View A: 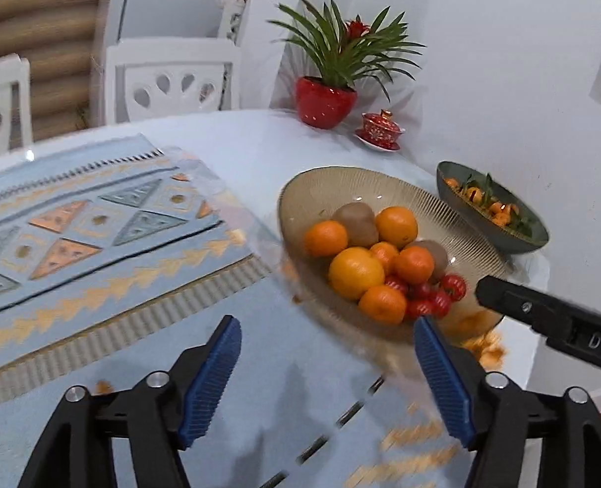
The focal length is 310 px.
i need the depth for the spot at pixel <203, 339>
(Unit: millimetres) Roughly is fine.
224
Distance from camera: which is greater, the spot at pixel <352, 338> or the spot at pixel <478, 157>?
spot at pixel <478, 157>
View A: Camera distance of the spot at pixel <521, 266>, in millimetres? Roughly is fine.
473
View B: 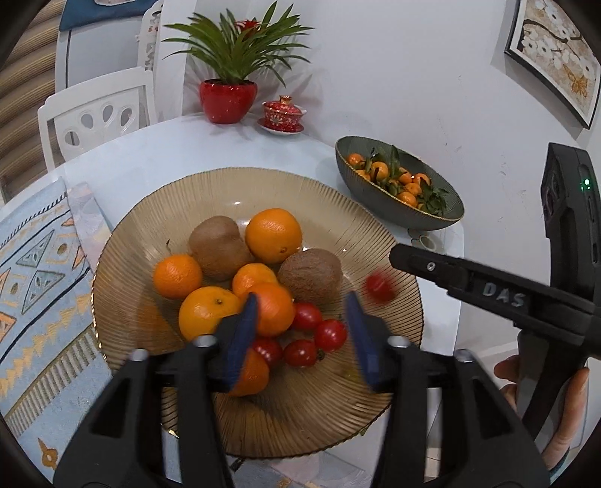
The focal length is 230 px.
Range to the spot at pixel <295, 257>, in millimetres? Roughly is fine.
214
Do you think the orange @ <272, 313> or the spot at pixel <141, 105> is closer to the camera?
orange @ <272, 313>
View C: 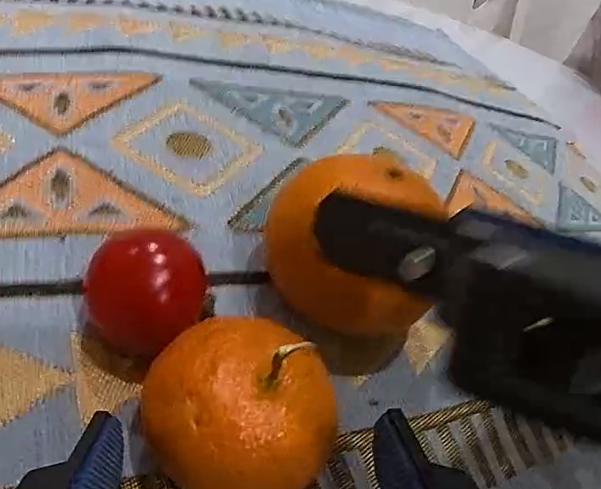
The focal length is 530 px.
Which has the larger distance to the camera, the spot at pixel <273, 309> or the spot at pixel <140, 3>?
spot at pixel <140, 3>
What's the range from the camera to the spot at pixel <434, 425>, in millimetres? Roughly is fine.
158
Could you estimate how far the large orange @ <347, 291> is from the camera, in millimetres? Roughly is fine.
143
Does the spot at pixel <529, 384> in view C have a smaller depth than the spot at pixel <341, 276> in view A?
Yes
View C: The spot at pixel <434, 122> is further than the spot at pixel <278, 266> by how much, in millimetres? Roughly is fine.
145
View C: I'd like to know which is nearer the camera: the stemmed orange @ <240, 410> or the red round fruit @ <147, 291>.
stemmed orange
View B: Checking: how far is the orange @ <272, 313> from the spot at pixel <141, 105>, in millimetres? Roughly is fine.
698
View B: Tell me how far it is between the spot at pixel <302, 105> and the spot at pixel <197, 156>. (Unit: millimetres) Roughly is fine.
325
